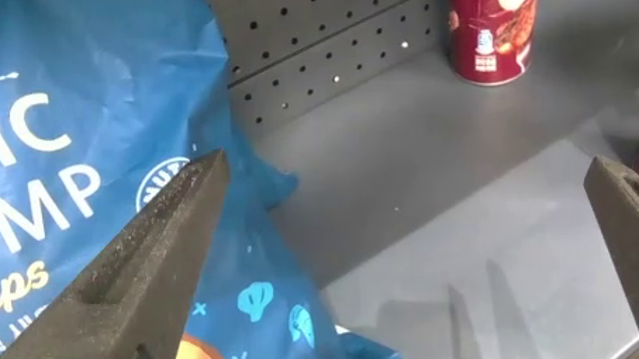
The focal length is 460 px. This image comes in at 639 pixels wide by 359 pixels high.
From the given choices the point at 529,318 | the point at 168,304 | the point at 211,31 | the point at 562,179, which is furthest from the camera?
the point at 562,179

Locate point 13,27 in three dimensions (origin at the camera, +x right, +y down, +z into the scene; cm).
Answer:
(-10.4, -5.2, 17.1)

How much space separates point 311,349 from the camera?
7.50 inches

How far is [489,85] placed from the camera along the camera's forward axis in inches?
14.69

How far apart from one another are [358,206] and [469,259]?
86mm

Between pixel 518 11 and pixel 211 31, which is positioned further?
pixel 518 11

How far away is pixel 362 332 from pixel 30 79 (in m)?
0.199

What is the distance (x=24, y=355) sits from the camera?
2.87 inches

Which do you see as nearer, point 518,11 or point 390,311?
point 390,311

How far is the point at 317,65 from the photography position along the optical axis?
14.40 inches

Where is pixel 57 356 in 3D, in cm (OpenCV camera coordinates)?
(-3.9, 2.7, 7.2)

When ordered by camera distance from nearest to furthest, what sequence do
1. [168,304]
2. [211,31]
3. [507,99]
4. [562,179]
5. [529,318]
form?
1. [168,304]
2. [211,31]
3. [529,318]
4. [562,179]
5. [507,99]

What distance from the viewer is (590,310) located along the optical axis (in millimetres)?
243

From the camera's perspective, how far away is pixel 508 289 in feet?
0.857

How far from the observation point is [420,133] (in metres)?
0.356

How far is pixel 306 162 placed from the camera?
0.359 m

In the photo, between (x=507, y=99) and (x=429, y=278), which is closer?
(x=429, y=278)

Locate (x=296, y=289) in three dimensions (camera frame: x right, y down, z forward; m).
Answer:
(-0.009, 0.045, 0.191)

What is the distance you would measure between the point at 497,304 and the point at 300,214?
0.478 ft

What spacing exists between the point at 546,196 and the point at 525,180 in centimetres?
1.8

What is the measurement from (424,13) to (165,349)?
364 mm

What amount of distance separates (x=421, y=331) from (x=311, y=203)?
12.2 centimetres

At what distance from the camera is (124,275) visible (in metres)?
0.090
